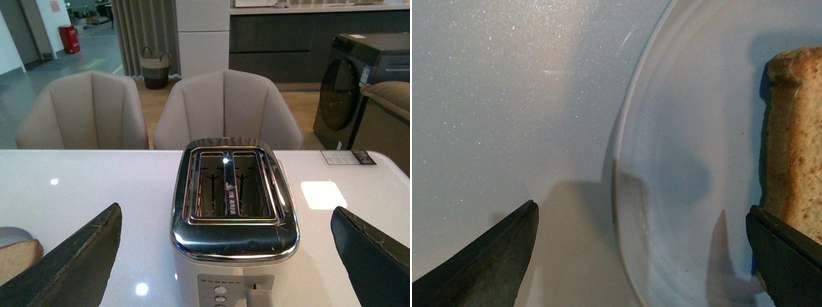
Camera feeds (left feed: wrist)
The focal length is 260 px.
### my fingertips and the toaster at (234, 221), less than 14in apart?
yes

